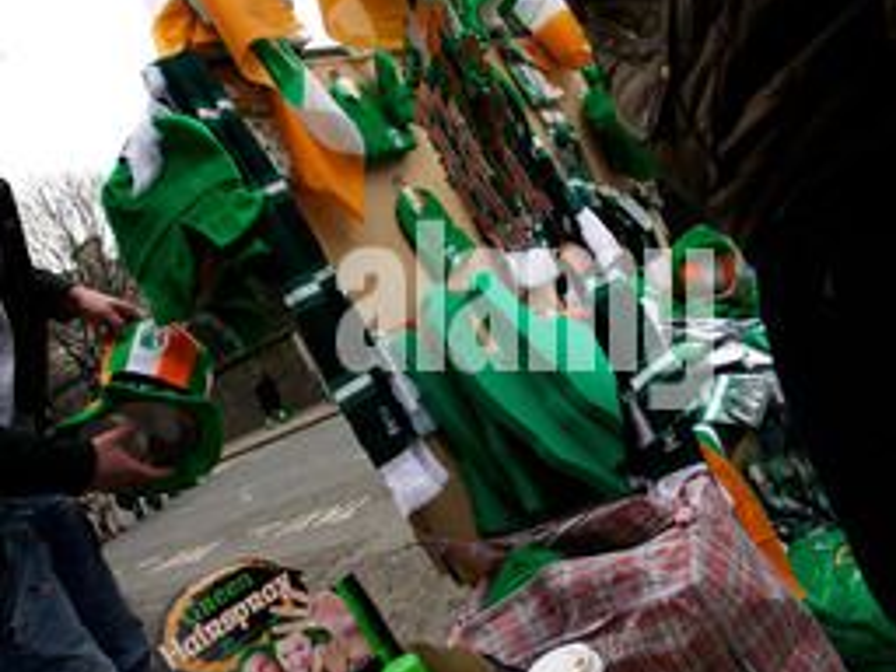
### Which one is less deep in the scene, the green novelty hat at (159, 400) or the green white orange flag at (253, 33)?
the green novelty hat

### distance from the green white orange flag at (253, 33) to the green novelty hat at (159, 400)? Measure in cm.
62.7 cm

